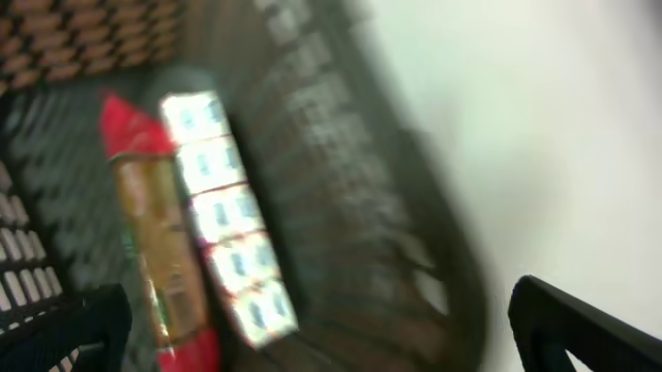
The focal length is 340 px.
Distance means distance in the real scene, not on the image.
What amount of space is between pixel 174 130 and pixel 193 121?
23 mm

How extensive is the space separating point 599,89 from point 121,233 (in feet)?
1.631

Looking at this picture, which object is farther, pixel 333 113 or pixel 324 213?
pixel 324 213

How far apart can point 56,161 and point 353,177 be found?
0.311m

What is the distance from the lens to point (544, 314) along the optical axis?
7.9cm

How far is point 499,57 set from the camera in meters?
0.326

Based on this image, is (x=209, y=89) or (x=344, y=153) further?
(x=209, y=89)

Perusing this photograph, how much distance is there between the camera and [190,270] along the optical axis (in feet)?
1.128

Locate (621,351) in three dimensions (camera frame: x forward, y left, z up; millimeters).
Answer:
(61, -53, -31)

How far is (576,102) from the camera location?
310mm

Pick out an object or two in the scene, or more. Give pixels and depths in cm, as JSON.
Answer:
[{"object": "basket wall", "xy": [341, 155], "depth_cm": 32.1}, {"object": "packet", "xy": [155, 238], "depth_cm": 32.6}, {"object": "cartons", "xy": [223, 207], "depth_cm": 35.0}]

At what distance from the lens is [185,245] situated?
13.72 inches

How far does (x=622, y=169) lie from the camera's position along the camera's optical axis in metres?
0.302

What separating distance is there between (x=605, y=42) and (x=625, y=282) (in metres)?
0.229

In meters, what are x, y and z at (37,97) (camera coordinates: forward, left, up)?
(0.340, 0.297, 0.089)

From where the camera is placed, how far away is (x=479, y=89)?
0.337m

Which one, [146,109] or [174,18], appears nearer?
[174,18]

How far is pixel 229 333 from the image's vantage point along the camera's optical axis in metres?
0.368
